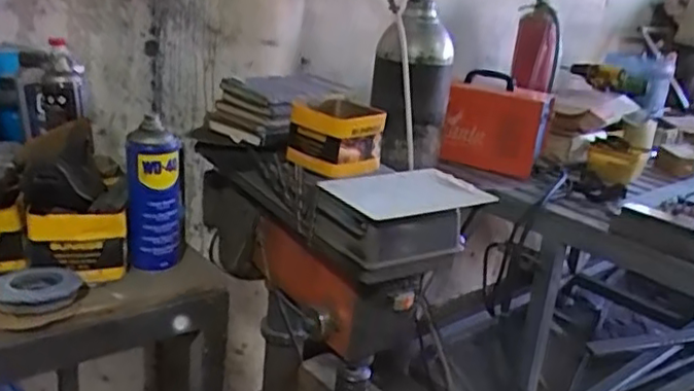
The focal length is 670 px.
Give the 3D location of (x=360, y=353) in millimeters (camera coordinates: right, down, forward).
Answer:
(24, 270, 1151)

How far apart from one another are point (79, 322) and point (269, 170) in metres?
0.402

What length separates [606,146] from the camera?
2187mm

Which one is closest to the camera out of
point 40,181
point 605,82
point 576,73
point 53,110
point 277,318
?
point 40,181

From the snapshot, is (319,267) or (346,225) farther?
(319,267)

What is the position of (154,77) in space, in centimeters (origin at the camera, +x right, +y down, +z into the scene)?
(-48.1, -29.5, 169.2)

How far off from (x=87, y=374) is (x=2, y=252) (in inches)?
46.17

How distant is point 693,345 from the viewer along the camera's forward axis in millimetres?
2610

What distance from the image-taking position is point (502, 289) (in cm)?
285.4

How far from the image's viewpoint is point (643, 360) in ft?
8.265

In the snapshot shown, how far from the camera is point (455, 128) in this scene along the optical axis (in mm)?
2167

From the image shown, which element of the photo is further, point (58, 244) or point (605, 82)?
point (605, 82)

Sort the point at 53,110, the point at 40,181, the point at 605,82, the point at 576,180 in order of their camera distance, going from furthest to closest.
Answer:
the point at 605,82
the point at 576,180
the point at 53,110
the point at 40,181

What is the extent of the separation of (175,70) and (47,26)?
0.984ft

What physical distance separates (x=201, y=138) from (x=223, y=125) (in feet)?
0.189

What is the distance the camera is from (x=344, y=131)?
0.978 meters

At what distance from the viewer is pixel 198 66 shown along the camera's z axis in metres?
1.655

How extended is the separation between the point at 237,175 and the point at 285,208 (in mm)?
167

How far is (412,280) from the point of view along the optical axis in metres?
0.987

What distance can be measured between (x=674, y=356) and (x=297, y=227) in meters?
2.122

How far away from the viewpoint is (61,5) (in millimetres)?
1523

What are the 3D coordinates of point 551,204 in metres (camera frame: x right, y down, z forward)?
(0.548, 0.023, 1.809)

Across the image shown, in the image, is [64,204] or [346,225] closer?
[64,204]
